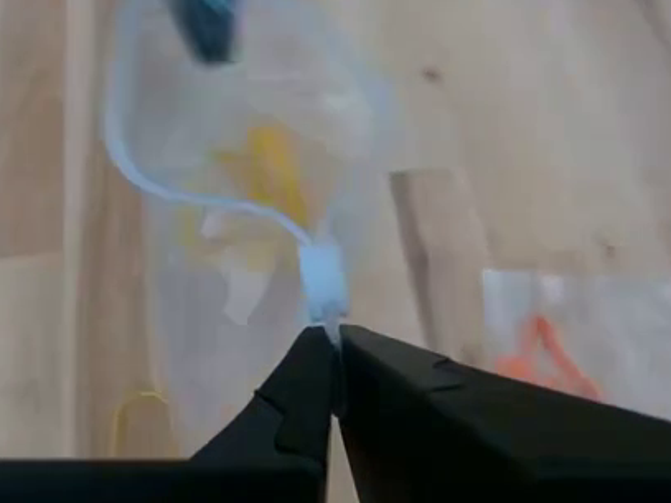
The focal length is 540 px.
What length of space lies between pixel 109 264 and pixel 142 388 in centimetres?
6.8

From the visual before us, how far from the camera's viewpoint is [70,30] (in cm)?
32.1

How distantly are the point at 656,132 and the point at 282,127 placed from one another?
204 mm

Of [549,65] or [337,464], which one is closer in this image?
[337,464]

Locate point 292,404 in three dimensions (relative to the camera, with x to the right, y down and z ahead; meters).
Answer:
(-0.006, 0.020, 0.070)

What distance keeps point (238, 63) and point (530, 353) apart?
0.227 m

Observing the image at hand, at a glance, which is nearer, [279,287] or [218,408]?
[218,408]

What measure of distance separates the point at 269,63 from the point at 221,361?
0.178 meters

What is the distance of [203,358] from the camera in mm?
255

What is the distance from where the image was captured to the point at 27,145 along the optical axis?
0.958 feet

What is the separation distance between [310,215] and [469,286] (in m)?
0.088

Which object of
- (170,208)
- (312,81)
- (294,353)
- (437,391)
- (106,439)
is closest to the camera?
(437,391)

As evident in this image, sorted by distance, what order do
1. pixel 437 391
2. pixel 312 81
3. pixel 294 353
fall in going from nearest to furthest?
pixel 437 391
pixel 294 353
pixel 312 81

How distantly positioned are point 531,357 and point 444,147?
0.119 metres

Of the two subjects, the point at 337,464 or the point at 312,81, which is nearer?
the point at 337,464

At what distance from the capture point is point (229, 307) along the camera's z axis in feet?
0.868

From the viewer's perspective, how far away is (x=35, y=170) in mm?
287

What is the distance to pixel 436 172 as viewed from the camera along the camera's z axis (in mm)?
296

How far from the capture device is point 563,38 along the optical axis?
0.330 m

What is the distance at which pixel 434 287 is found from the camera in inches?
10.76

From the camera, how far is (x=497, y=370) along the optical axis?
0.850ft

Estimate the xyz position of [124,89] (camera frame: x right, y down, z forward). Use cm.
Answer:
(-12.7, -9.7, 30.7)

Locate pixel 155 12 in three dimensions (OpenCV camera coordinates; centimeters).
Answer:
(-11.5, -15.2, 32.8)
